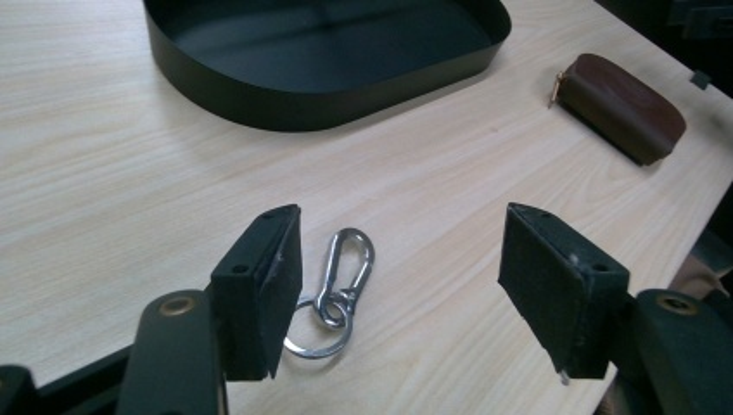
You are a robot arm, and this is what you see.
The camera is 16 centimetres above the table.
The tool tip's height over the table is 7 centimetres.
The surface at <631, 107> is 3 centimetres above the table.
